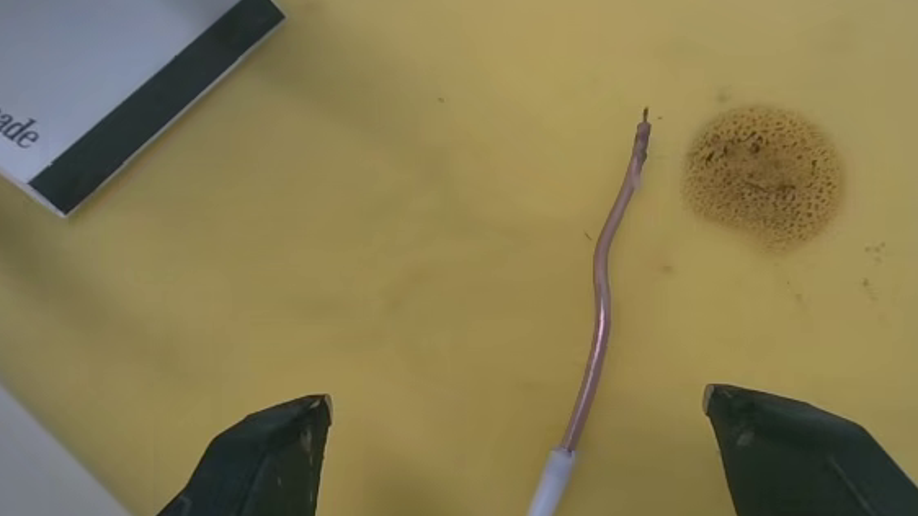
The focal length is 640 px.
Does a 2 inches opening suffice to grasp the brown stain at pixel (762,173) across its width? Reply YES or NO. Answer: YES
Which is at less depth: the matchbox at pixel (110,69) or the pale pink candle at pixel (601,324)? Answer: The pale pink candle
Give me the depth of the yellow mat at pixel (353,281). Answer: 6 inches
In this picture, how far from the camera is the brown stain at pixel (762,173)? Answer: 6 inches
